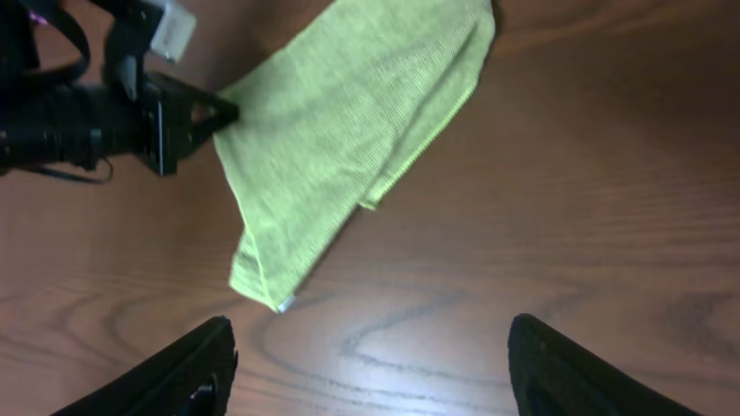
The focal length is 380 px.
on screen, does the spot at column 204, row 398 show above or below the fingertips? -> below
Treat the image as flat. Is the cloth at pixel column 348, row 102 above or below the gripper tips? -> above
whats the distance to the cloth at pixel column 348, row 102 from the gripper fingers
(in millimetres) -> 267
